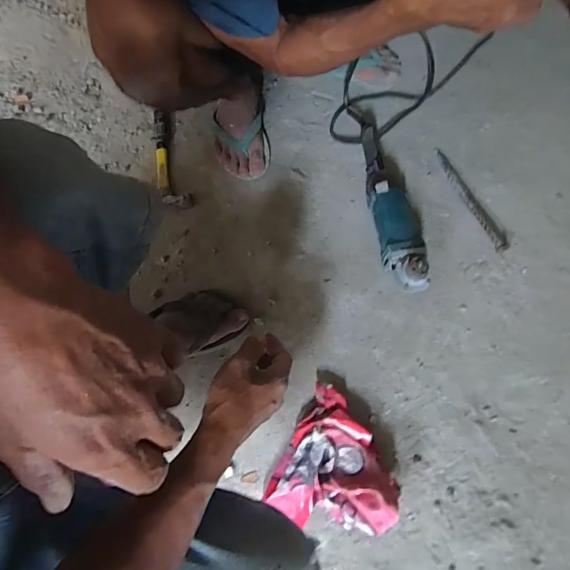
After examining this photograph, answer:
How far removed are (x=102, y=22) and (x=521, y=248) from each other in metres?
0.711

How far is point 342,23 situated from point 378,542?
2.297ft

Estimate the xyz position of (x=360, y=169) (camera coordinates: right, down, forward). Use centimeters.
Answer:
(14.2, -21.9, 77.9)

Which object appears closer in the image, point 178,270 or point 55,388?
point 55,388

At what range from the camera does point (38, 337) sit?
0.595 ft

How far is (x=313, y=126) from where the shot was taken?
2.726 ft

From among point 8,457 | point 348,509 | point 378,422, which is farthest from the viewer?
point 378,422

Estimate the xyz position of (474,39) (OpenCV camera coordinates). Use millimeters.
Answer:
(401, -520, 844)

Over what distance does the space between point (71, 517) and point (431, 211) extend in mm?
676

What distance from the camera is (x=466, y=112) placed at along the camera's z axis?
818 mm

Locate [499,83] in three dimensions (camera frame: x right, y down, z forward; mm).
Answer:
(441, -416, 828)

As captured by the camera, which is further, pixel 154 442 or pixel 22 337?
pixel 154 442

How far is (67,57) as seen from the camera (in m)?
0.899

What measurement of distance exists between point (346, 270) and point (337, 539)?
0.408 m

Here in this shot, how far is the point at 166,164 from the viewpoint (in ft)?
2.622

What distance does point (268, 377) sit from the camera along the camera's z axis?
0.432 meters

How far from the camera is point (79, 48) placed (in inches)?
35.78

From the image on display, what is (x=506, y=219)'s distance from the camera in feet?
2.474

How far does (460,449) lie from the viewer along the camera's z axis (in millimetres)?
659

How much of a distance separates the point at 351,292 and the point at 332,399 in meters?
0.178

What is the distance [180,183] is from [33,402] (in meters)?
0.651

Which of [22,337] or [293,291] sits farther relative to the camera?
[293,291]

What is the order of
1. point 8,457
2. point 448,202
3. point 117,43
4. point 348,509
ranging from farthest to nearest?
point 448,202 → point 348,509 → point 117,43 → point 8,457
